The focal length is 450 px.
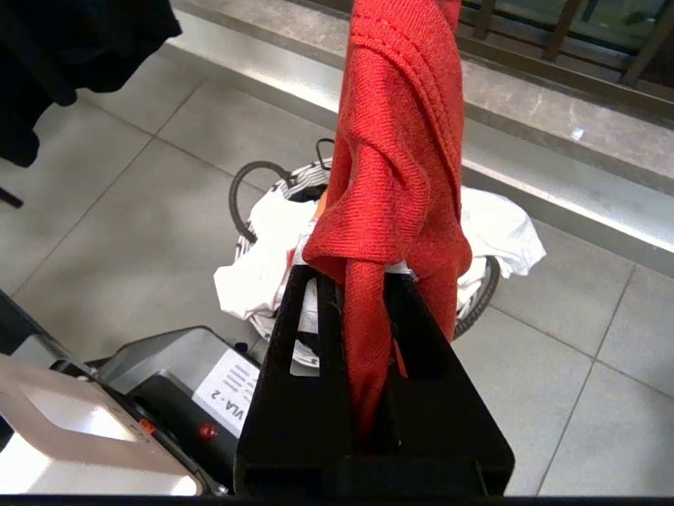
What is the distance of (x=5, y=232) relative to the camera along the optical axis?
1.20 m

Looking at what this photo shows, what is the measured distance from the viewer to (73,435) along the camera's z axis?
0.32 meters

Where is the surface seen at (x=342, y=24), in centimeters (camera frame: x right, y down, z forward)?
(1.0, -48.1, 95.5)

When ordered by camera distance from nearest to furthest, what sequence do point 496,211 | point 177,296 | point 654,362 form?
point 496,211
point 654,362
point 177,296

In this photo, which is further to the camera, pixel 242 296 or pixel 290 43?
pixel 290 43

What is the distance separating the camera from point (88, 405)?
43.7 centimetres

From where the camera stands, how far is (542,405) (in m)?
0.86

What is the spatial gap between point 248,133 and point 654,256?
98.1 centimetres

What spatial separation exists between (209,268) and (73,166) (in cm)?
57.7

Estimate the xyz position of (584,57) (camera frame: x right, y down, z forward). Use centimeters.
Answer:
(40.6, -32.2, 76.6)

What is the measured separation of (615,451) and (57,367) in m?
0.89

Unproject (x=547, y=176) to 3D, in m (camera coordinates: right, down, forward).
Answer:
(0.422, -0.154, 0.933)

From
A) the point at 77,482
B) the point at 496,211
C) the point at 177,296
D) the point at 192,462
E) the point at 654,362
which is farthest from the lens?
the point at 177,296

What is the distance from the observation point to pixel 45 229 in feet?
3.89

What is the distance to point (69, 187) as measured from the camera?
1.24 meters

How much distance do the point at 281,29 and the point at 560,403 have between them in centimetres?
94.3

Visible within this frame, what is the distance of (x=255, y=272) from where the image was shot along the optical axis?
68.9 cm

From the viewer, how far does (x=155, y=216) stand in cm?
116.3

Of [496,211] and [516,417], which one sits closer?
[496,211]

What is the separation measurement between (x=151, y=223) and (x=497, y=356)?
886 millimetres

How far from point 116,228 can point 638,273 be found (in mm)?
1209

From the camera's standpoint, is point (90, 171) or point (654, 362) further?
point (90, 171)

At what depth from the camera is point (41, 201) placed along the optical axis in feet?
4.03
